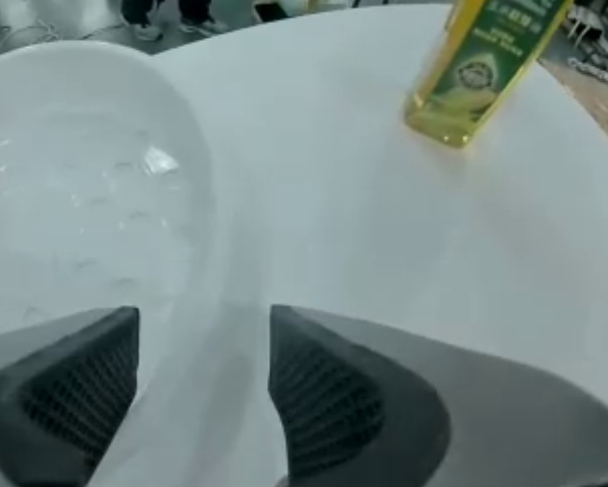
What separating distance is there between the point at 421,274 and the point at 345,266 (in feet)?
0.134

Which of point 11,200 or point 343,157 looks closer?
point 11,200

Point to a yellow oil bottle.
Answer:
[498,21]

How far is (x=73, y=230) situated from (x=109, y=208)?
2.1 centimetres

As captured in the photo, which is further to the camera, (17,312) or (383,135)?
(383,135)

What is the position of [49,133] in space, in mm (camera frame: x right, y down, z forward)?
(-128, -50, 111)

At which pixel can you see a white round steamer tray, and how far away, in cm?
[53,194], 11.5 cm

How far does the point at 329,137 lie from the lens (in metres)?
0.183

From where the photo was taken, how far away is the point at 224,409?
12.3 centimetres

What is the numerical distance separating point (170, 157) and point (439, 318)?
151 mm

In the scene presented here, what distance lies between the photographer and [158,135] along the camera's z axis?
119 mm

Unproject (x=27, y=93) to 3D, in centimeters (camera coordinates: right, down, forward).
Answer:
(-14.1, -7.2, 10.1)

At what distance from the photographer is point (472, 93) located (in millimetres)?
159

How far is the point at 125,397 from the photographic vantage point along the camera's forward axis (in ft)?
0.292

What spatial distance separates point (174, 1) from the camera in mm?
1299

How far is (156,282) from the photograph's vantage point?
119 mm

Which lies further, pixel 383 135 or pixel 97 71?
pixel 383 135

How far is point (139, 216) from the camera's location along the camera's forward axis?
12.1 centimetres

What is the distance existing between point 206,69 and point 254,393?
201mm
